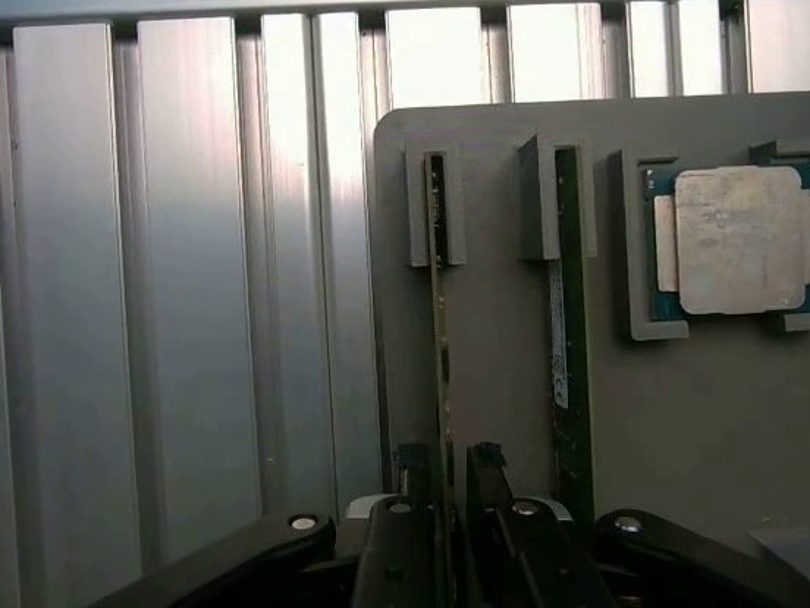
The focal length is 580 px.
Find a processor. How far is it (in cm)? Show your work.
Position in the image: (738, 241)
Edges: (729, 167), (736, 312)
Size in pixels = sqrt((736 - 729)^2 + (312 - 167)^2) = 145 px
Physical size: about 4.3 cm
Distance = focal length * physical size / size in pixels = 580 * 4.3 / 145 = 17.2 cm
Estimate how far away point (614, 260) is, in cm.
18.1
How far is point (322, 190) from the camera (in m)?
0.189
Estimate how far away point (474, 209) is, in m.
0.181
